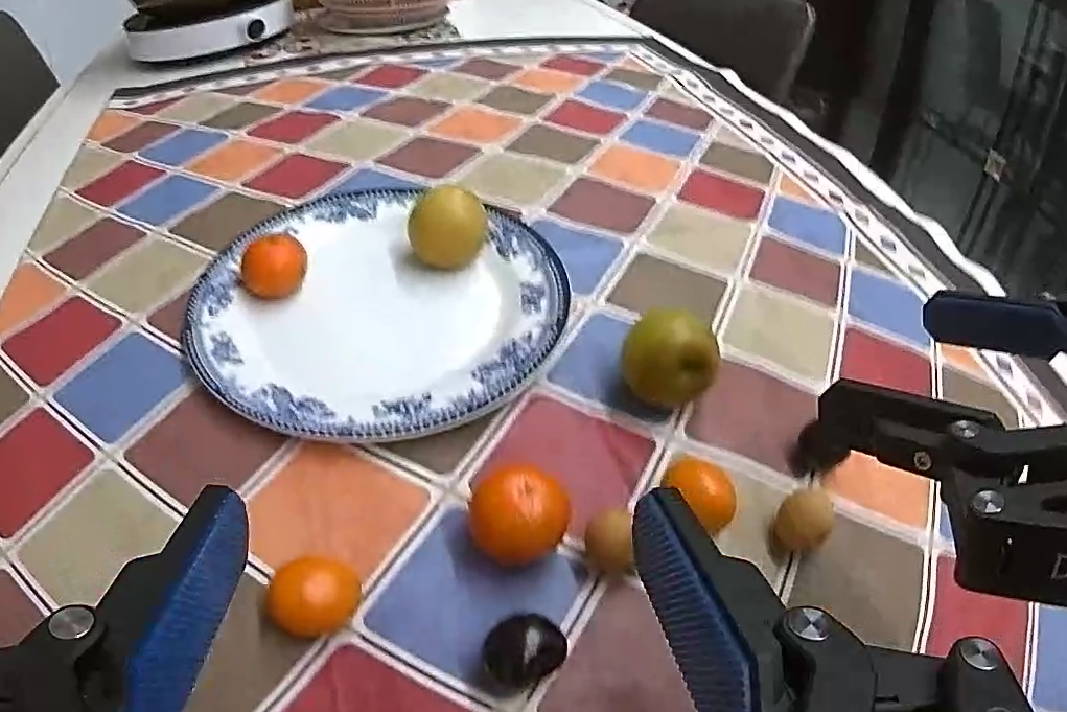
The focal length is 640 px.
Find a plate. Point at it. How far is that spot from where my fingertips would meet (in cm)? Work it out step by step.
Where the fingertips would meet: pixel (439, 497), depth ≈ 13.1 cm
Plate: pixel (386, 347), depth ≈ 34.2 cm
Ahead = object depth − fingertip depth = 34.2 − 13.1 = 21.1 cm
Right of the fingertips ≈ -2.9 cm
Down from the fingertips ≈ -2.5 cm
Distance = √(ahead² + right² + down²) = √(21.1² + (-2.9)² + (-2.5)²) = 21.4 cm
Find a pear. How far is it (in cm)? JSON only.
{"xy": [670, 357], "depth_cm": 28.3}
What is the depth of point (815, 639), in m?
0.069
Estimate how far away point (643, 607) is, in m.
0.229
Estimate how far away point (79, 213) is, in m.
0.477
